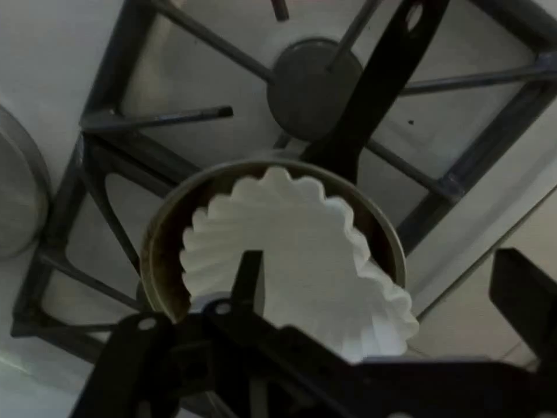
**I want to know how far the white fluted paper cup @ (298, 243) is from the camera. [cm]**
About 25.9 centimeters from the camera.

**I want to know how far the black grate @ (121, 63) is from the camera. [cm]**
About 30.7 centimeters from the camera.

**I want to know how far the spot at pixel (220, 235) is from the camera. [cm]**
About 27.3 centimeters from the camera.

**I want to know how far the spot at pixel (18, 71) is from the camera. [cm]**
About 32.1 centimeters from the camera.

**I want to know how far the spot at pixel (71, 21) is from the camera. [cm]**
About 30.0 centimeters from the camera.

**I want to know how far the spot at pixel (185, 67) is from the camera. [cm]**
About 30.8 centimeters from the camera.

